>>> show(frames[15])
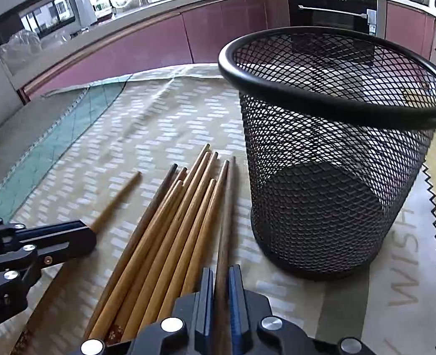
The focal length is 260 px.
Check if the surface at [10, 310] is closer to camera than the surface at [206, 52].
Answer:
yes
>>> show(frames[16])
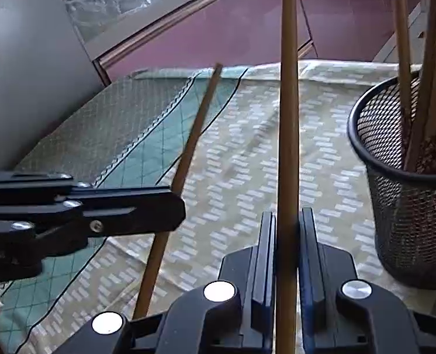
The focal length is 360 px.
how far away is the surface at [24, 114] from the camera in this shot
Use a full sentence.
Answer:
The surface at [24, 114] has a depth from the camera of 55.2cm.
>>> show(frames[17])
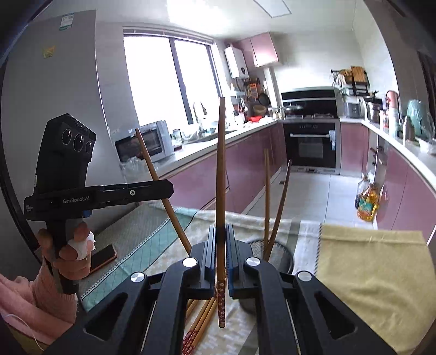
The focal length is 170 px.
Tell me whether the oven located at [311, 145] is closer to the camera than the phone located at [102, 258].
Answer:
no
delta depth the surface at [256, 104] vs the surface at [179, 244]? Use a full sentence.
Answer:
The surface at [256, 104] is farther from the camera than the surface at [179, 244] by 209.3cm.
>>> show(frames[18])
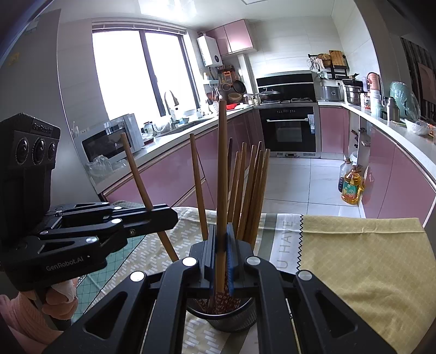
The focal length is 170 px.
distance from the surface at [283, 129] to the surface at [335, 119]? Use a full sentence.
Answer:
Taking depth into account, the surface at [283, 129] and the surface at [335, 119] are 75.7cm apart.
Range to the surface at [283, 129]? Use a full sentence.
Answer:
The distance between the camera and the surface at [283, 129] comes out to 206.1cm.
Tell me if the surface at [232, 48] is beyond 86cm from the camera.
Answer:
yes
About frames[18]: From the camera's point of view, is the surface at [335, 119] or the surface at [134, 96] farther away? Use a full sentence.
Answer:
Between the surface at [134, 96] and the surface at [335, 119], the greater distance from the camera belongs to the surface at [335, 119].
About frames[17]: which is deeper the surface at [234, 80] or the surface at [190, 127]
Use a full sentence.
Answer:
Comparing the surface at [190, 127] and the surface at [234, 80], the more distant object is the surface at [234, 80].
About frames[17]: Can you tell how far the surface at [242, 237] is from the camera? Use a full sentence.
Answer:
The surface at [242, 237] is at a depth of 38.3cm.
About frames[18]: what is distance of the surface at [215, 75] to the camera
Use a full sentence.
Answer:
Relative to the camera, the surface at [215, 75] sits at a depth of 215.5cm.
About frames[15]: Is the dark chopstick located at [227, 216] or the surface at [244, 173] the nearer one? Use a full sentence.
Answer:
When the dark chopstick located at [227, 216] and the surface at [244, 173] are compared by distance to the camera, the closer is the dark chopstick located at [227, 216].
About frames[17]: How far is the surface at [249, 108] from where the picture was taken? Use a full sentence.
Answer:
The surface at [249, 108] appears at a camera distance of 244.0cm.
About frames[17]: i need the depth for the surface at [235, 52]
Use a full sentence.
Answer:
The camera is separated from the surface at [235, 52] by 191.7cm.
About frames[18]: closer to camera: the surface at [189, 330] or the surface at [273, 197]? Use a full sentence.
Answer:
Measured from the camera, the closer of the surface at [189, 330] and the surface at [273, 197] is the surface at [189, 330].
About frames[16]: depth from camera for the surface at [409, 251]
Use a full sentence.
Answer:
Relative to the camera, the surface at [409, 251] sits at a depth of 16.7cm.
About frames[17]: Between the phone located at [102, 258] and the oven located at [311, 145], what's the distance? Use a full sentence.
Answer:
The straight-line distance between the phone located at [102, 258] and the oven located at [311, 145] is 242.4cm.
